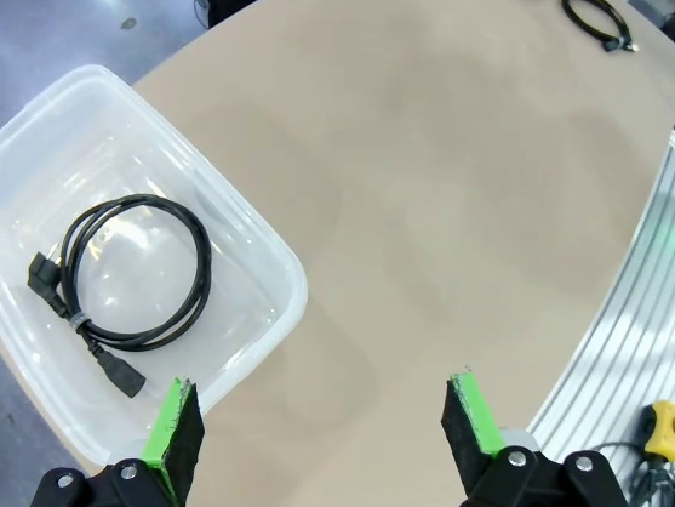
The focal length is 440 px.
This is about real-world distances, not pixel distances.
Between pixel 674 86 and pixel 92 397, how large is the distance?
39.21 inches

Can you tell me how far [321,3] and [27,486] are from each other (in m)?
1.534

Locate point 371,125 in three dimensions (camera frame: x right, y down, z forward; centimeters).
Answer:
(3.9, -14.6, 48.8)

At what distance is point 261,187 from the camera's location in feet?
1.471

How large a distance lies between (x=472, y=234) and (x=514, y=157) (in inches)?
5.00

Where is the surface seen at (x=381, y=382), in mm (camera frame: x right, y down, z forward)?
(40, 118, 391)

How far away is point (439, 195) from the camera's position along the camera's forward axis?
1.523 ft

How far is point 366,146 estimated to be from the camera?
47.7 cm

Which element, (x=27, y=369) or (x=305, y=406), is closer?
(x=27, y=369)

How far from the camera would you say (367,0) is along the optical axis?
0.570m

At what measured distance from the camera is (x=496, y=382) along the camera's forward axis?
0.400m

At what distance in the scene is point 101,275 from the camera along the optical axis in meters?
0.390

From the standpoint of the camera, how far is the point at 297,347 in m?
0.395

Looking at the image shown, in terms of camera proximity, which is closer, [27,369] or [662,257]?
[27,369]

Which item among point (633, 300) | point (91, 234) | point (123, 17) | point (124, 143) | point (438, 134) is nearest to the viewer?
point (91, 234)

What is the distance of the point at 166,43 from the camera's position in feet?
5.417

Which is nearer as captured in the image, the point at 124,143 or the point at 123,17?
the point at 124,143

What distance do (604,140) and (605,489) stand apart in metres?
0.586

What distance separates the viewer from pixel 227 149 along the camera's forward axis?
461 mm

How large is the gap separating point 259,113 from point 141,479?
45.1cm

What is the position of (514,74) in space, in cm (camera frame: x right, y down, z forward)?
(24.7, -25.0, 54.6)

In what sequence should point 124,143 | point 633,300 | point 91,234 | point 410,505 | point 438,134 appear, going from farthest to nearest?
point 633,300, point 438,134, point 124,143, point 91,234, point 410,505

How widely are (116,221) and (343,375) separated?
273 mm
